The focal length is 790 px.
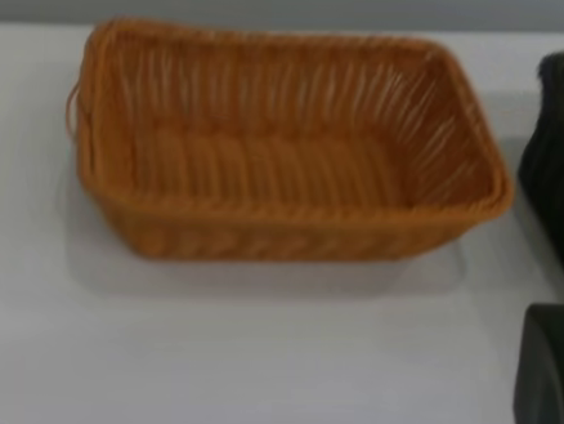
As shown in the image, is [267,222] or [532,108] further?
[532,108]

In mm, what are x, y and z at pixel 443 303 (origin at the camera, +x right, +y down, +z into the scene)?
(115, 65, 567)

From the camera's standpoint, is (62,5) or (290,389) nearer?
(290,389)

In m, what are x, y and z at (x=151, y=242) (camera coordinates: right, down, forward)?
(-0.084, 0.020, 0.505)

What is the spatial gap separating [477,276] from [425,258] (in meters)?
0.040

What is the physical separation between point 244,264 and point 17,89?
0.247 meters

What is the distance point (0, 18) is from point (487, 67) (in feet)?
1.569

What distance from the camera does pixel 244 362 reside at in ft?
1.661

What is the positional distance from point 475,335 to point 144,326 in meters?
0.227

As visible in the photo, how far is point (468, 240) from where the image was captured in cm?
60.7

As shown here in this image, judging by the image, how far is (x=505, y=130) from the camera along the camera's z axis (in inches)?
27.99

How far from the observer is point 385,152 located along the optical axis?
648 millimetres

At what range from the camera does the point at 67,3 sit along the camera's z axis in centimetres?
77.4

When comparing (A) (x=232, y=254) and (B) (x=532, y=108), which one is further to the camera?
(B) (x=532, y=108)

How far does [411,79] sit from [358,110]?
0.164 ft

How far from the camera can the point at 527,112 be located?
0.733 metres

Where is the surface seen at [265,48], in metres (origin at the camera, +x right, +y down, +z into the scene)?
(-0.012, -0.126, 0.602)

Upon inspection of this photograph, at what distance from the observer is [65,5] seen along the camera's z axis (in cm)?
77.6

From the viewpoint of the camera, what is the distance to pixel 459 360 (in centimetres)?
53.9

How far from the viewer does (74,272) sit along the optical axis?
20.78 inches

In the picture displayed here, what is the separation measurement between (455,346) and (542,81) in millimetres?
221
